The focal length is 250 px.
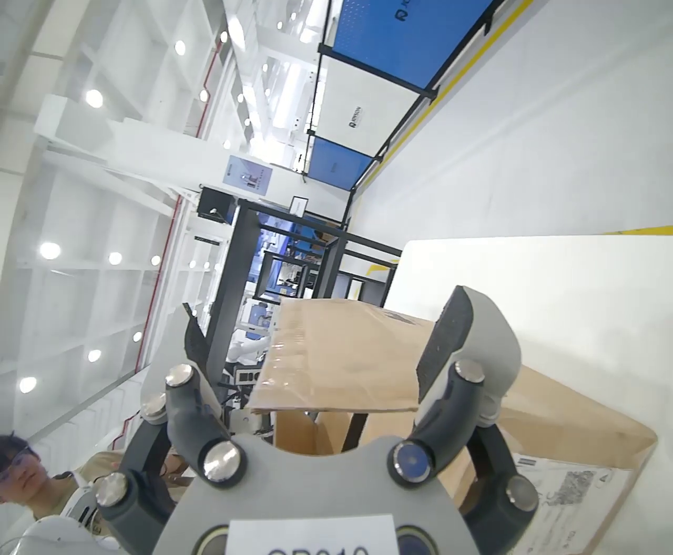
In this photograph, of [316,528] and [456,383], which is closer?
[316,528]

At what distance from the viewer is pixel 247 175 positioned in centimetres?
305.7

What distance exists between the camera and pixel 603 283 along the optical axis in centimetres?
20.9

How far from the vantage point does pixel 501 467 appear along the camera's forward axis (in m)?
0.066

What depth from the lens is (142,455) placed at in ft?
0.213

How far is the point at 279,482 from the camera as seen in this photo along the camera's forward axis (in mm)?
54

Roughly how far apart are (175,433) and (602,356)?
0.303 meters

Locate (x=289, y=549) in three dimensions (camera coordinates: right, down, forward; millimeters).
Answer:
(-7, 51, 43)

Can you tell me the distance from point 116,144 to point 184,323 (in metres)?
4.260

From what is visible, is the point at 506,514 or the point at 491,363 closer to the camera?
the point at 506,514

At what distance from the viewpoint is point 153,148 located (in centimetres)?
306.4

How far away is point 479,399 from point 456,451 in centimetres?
1.5

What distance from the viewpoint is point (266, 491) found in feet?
0.172

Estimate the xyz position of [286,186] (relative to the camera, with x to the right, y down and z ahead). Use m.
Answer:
(-0.499, -0.997, 3.053)

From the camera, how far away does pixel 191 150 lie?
304.5 cm

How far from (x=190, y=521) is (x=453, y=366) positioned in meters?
0.072

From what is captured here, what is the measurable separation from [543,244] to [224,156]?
11.189 ft

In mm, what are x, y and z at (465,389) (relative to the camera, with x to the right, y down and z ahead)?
(37, 32, 67)

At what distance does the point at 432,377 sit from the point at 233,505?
6.3 cm

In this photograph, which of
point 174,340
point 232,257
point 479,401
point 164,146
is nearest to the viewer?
point 479,401

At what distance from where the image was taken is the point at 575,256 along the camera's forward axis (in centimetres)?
24.2

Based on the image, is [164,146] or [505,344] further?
[164,146]

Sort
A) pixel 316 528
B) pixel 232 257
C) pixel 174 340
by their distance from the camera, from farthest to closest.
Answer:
pixel 232 257 > pixel 174 340 > pixel 316 528
